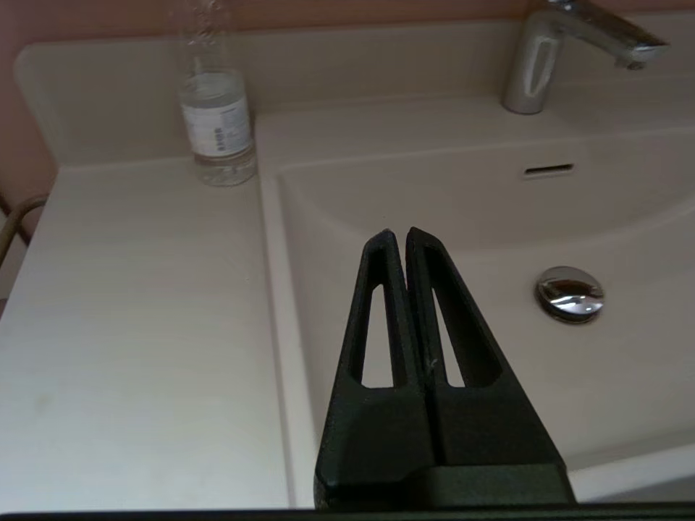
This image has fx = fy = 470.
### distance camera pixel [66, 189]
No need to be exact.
around 53 cm

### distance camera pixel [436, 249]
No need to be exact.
around 11 cm

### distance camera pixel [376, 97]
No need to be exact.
around 54 cm

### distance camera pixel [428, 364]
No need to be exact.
around 8 cm

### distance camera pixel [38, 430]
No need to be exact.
around 35 cm

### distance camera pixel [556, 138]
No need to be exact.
around 49 cm

